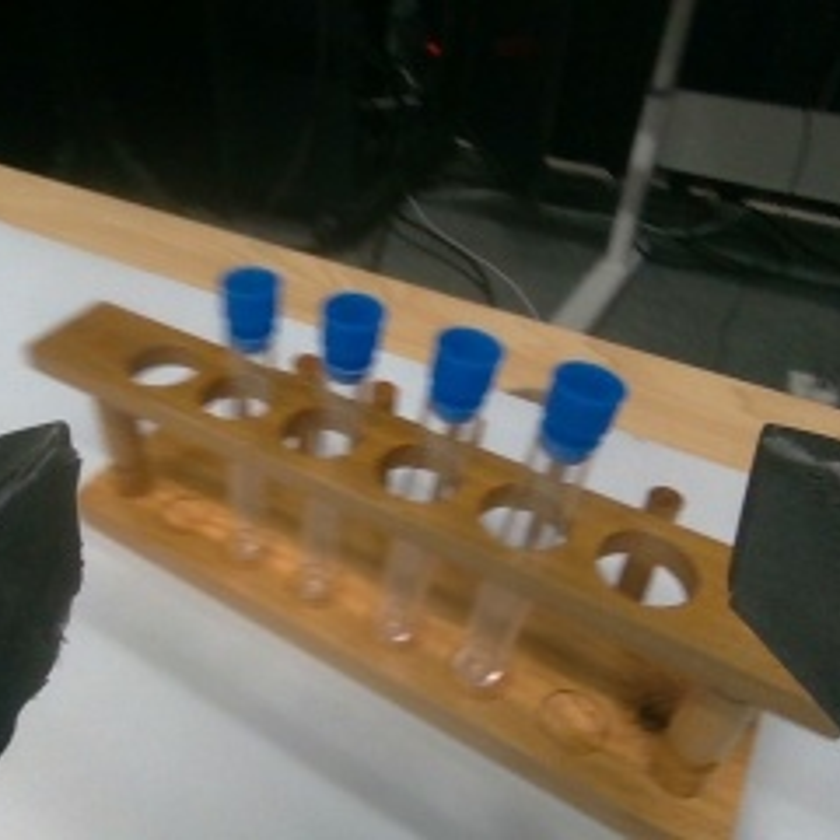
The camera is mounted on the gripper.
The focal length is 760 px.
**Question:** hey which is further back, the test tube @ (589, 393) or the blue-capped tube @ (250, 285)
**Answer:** the blue-capped tube

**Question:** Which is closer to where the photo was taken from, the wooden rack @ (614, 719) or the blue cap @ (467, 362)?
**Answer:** the blue cap

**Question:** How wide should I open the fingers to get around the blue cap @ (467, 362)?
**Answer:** approximately 1.3 cm

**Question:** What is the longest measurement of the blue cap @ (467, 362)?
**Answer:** approximately 2.2 cm

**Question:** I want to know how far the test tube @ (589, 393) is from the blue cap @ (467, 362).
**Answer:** approximately 2.7 cm

